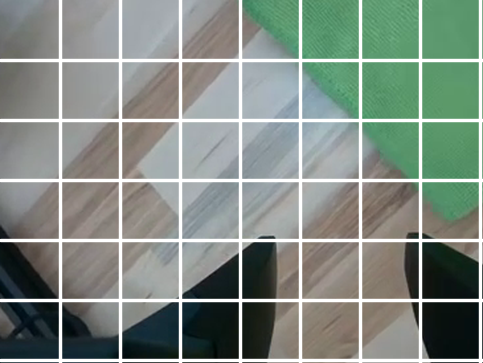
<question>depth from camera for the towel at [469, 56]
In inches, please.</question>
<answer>That's 9.0 in.</answer>
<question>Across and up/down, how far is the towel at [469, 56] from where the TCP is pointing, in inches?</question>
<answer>About 3.2 in to the right and 1.5 in up.</answer>
